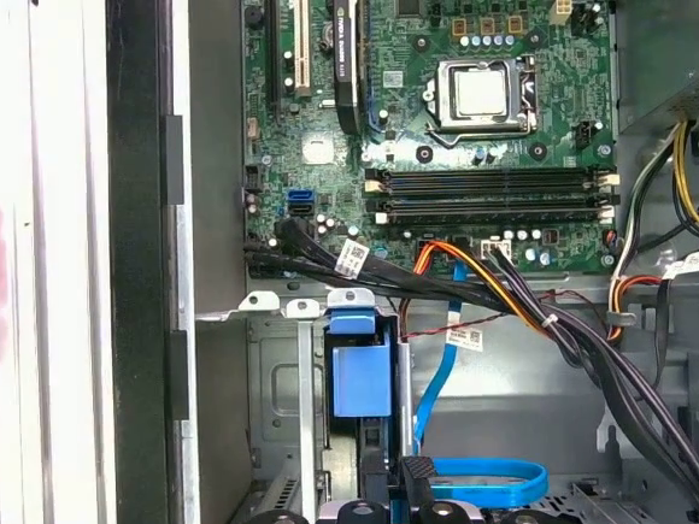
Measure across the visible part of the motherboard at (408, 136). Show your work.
Physical size ≈ 24.4 cm
Opposite edges: (246, 136), (614, 136)
Size in pixels = 614 − 246 = 368 px
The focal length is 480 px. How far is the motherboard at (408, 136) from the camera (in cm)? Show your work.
Distance from the camera = focal length × physical size ÷ size in pixels = 480 × 24.4 ÷ 368 = 31.8 cm
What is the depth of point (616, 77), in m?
0.320
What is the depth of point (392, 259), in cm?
31.9
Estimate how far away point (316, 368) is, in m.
0.185
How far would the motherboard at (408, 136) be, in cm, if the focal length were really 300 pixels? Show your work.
Distance from the camera = focal length × physical size ÷ size in pixels = 300 × 24.4 ÷ 368 = 19.9 cm
